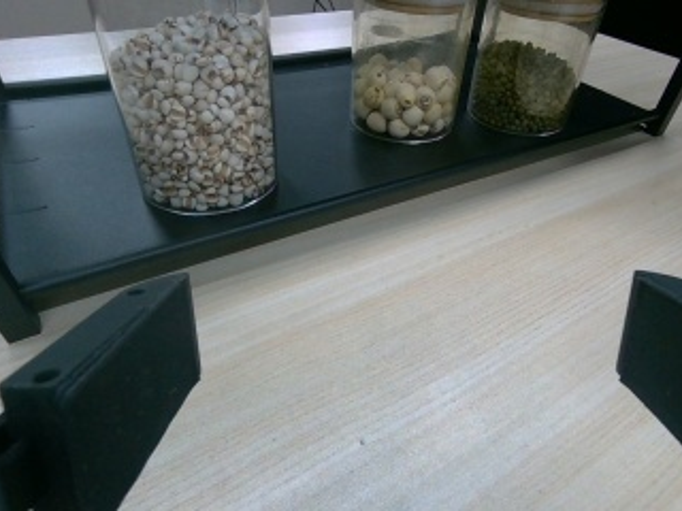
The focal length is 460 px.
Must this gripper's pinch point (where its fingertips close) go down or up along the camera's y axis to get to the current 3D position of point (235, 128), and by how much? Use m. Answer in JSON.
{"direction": "up", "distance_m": 0.064}

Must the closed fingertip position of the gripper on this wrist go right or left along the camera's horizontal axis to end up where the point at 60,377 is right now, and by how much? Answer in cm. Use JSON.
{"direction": "left", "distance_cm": 5.3}

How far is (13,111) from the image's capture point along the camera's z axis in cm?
31.1

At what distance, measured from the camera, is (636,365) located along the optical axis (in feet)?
0.282

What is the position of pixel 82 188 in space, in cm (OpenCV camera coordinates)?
(-13.4, -3.5, 24.8)

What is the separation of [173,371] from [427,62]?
0.799 ft

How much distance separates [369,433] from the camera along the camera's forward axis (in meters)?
0.157

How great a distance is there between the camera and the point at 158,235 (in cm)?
22.1

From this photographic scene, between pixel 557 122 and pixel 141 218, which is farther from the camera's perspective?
pixel 557 122

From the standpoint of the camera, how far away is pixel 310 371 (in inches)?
6.92

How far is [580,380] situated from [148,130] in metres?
0.207

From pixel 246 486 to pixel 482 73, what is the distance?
0.290 m

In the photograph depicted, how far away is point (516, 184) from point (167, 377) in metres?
0.254

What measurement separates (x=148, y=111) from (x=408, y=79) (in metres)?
0.151

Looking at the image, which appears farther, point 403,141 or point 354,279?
point 403,141

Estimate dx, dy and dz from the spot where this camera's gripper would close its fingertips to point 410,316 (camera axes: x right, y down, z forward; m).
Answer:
(0.013, 0.019, 0.085)

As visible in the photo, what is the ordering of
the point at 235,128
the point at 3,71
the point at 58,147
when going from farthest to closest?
the point at 3,71 → the point at 58,147 → the point at 235,128

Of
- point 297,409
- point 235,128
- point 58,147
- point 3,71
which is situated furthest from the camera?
point 3,71

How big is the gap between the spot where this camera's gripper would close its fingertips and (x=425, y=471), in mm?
72

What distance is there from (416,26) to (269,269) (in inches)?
6.33

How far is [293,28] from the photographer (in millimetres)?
537

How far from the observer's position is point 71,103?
0.325m

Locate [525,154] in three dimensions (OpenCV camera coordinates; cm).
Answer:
(11.7, -6.4, 28.5)

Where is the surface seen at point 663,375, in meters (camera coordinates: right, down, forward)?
(0.058, 0.022, 0.079)

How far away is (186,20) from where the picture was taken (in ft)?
0.587

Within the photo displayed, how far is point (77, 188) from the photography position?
0.248 meters
